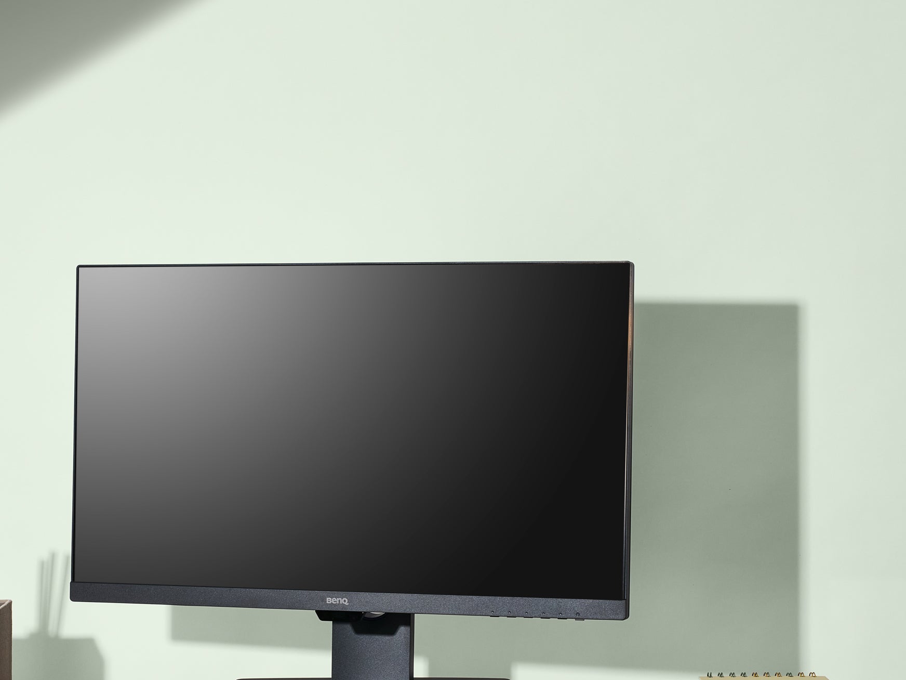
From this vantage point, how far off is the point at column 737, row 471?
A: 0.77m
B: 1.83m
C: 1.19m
B
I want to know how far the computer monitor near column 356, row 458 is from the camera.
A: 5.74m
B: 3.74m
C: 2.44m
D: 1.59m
D
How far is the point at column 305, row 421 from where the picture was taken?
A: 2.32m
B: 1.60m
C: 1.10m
B
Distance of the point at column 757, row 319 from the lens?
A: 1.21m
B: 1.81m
B
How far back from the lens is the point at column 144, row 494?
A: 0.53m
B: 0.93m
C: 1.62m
C
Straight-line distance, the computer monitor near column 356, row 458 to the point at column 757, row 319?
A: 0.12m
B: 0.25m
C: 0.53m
C
